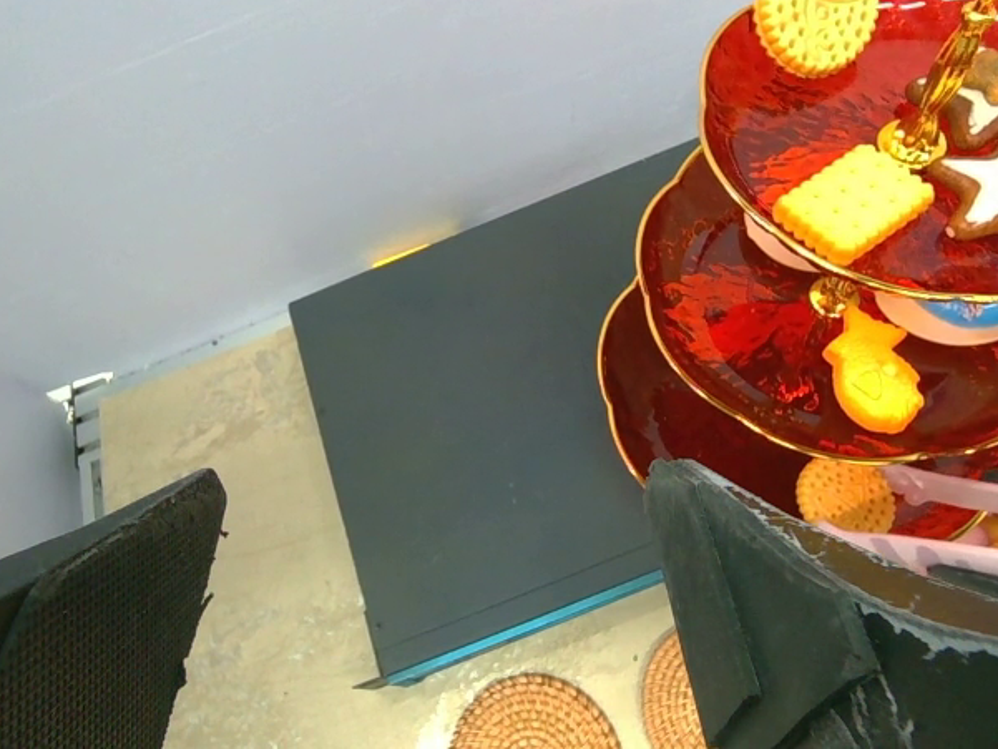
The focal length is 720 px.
Q: As the wrist camera sees it, which direction, right or left, takes the gripper away from contact with the orange pastry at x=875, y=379?
A: Left.
Q: Could a small rightward step, from the camera's view, help line the gripper up with the orange pastry?
A: Yes.
